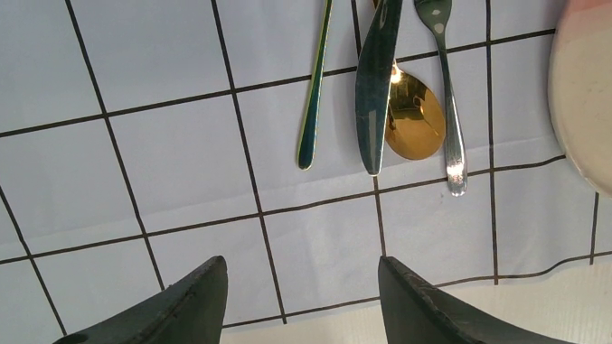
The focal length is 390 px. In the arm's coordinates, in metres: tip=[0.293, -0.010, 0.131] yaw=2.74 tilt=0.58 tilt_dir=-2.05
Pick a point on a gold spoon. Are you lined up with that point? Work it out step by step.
Gold spoon: pixel (415, 131)
Spot straight below the gripper: (295, 191)
Gap right in the image ≈ 0.075 m
Gap up in the image ≈ 0.042 m
Image right, in the arm's axes = (cos(yaw), sin(yaw)) = (cos(2.74), sin(2.74)) = (-0.920, 0.391)
Image up, in the arm's axes = (-sin(yaw), cos(yaw)) = (-0.391, -0.920)
Move = gap right * image right + gap up * image up = 0.075 * (-0.920, 0.391) + 0.042 * (-0.391, -0.920) = (-0.085, -0.009) m
Target = tip + move = (0.293, -0.010) + (-0.085, -0.009) = (0.208, -0.019) m
Distance to move = sqrt((-0.085)^2 + (-0.009)^2) = 0.085 m
Lined up (within 0.02 m)? 0.085 >= 0.02, so no
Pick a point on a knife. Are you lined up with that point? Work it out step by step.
Knife: pixel (377, 53)
Spot straight below the gripper: (295, 191)
Gap right in the image ≈ 0.051 m
Gap up in the image ≈ 0.087 m
Image right, in the arm's axes = (cos(yaw), sin(yaw)) = (cos(2.74), sin(2.74)) = (-0.920, 0.391)
Image up, in the arm's axes = (-sin(yaw), cos(yaw)) = (-0.391, -0.920)
Move = gap right * image right + gap up * image up = 0.051 * (-0.920, 0.391) + 0.087 * (-0.391, -0.920) = (-0.081, -0.060) m
Target = tip + move = (0.293, -0.010) + (-0.081, -0.060) = (0.212, -0.070) m
Distance to move = sqrt((-0.081)^2 + (-0.060)^2) = 0.101 m
Lined up (within 0.02 m)? 0.101 >= 0.02, so no
